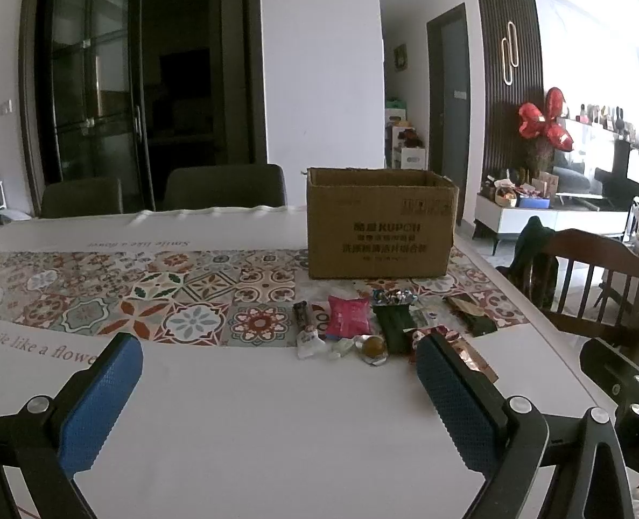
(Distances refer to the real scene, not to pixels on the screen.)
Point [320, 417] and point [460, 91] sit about 3.35 metres from each other.
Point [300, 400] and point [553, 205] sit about 2.87 metres from each other.
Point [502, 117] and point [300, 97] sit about 1.86 metres from each other.
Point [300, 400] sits 0.31 metres from the camera.
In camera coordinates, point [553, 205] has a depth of 2.27 metres.
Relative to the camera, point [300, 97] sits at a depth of 1.46 metres.
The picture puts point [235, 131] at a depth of 1.65 metres.
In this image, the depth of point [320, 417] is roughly 0.29 metres.
